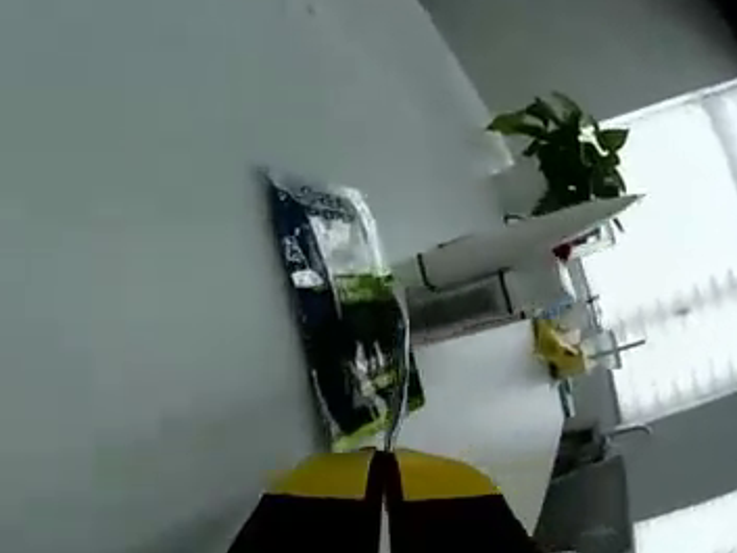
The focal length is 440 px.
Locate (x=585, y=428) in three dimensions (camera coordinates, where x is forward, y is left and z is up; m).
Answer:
(2.173, -1.210, -0.877)

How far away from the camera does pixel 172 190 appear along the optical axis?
6.24 inches

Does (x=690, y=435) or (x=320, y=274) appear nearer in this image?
(x=320, y=274)

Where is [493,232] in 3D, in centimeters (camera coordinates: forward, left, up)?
(26.7, -7.8, 2.7)

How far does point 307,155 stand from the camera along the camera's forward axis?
0.865ft

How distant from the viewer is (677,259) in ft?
6.596

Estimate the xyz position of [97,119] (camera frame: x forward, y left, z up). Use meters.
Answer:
(0.131, 0.099, 0.055)

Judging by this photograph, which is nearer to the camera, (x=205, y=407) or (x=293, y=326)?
(x=205, y=407)

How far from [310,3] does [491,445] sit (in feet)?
1.528

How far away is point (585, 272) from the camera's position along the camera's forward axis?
224.9cm

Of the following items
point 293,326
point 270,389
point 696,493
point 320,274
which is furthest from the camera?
point 696,493

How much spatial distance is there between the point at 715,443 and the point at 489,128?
227.7cm

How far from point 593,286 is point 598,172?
150.8 centimetres

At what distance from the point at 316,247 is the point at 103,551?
18.1 cm

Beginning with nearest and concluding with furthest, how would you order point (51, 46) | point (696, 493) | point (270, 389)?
point (51, 46), point (270, 389), point (696, 493)

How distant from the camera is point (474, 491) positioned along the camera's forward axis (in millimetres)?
84

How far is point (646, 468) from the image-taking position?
201.3 cm

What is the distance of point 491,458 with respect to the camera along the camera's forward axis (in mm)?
414

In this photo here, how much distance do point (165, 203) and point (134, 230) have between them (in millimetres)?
21

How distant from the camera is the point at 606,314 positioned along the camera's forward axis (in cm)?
219.0

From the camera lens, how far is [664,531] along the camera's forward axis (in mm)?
1902

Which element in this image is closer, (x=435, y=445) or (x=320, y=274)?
(x=320, y=274)

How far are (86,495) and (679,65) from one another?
2950mm
